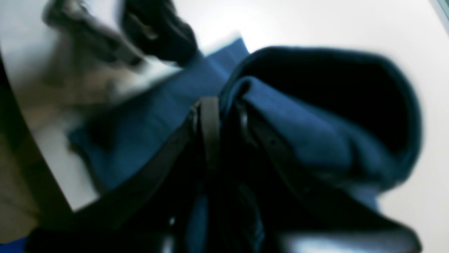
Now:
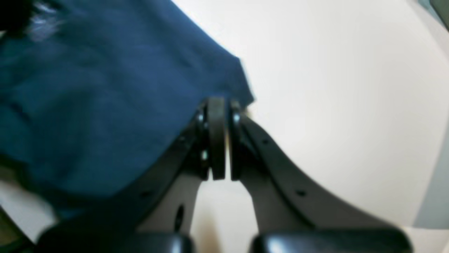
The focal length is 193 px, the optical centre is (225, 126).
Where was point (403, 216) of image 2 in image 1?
out of view
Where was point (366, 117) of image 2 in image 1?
[439, 226]
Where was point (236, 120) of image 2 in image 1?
on the gripper
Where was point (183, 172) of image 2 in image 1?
on the gripper
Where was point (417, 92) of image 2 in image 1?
out of view
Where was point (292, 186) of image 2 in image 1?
on the gripper
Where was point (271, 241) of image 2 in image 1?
on the gripper
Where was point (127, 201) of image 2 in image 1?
on the gripper
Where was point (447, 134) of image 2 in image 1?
out of view
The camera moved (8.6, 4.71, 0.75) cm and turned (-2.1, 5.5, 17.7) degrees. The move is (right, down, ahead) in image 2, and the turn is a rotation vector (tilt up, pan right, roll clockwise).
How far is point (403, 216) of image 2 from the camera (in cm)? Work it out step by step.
Match in image 1: out of view, so can't triangulate
Depth: about 26.6 cm
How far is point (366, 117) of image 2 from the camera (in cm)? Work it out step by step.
Match in image 1: (439, 226)
Lens distortion: too large to triangulate
Depth: about 27.4 cm
